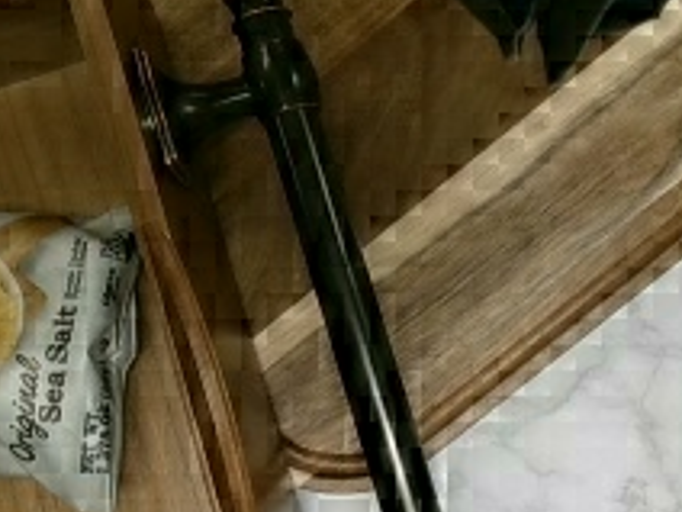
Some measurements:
**distance camera pixel <104, 346>
[a] 0.762 m
[b] 0.393 m**
b

**Give the depth of pixel <381, 233> relative to the camera.
[a] 0.301 m
[b] 0.439 m**
b

**How far back from the lens is pixel <535, 362>?
[a] 0.685 m
[b] 0.431 m**
b

**Tell me how far into the scene pixel <371, 220> sits, measured from the camera.
[a] 0.698 m
[b] 1.106 m
[c] 0.440 m**
c

**How far off is pixel <503, 503> from whoever took this picture?
[a] 0.242 m
[b] 0.441 m**
b

**depth from camera for pixel <88, 352>
[a] 0.210 m
[b] 0.715 m
[c] 1.320 m
[d] 0.387 m**
d

**Depth to pixel <587, 230>, please.
[a] 0.833 m
[b] 0.432 m
[c] 1.604 m**
b

